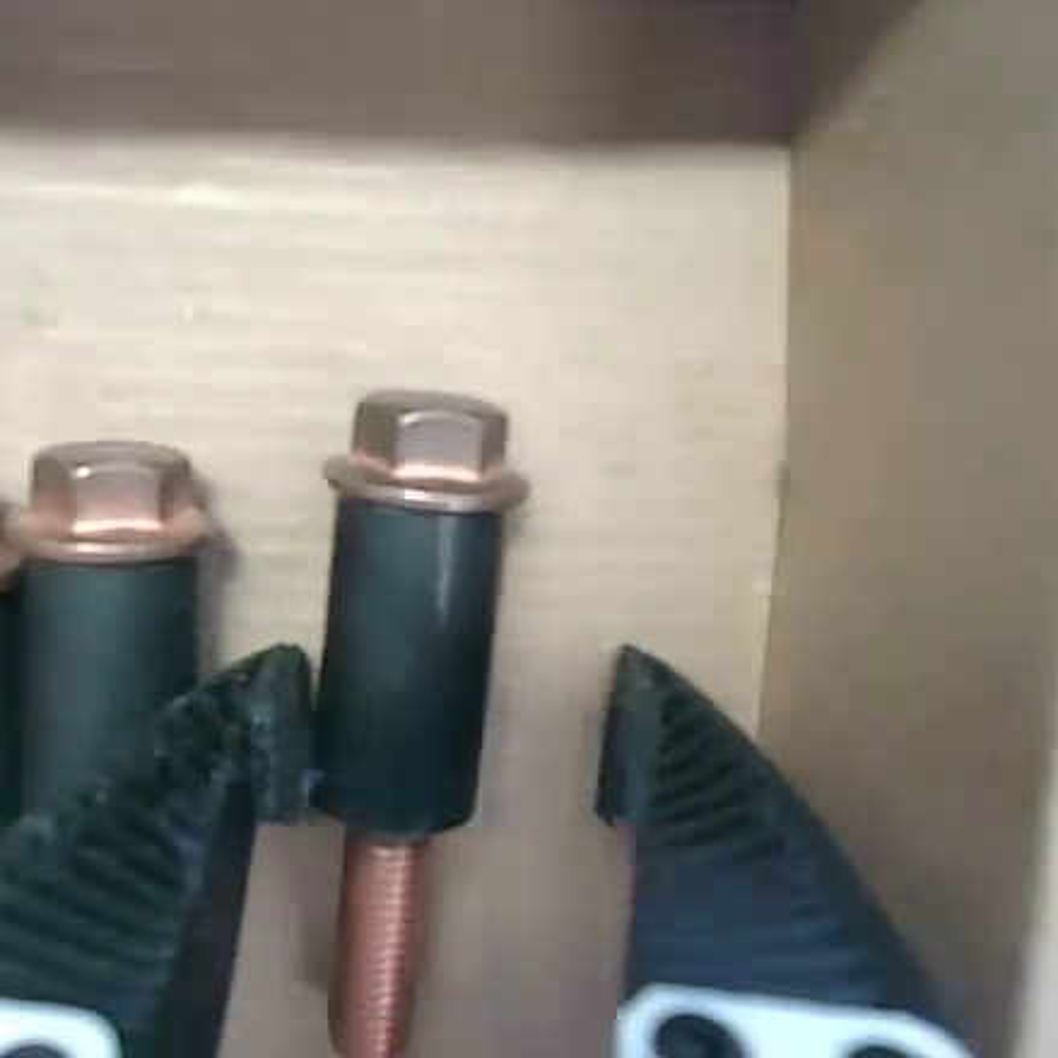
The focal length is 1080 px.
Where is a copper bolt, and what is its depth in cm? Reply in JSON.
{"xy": [112, 502], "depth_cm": 10.6}
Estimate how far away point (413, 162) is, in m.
0.120
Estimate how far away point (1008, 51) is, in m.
0.088
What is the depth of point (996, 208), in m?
0.090
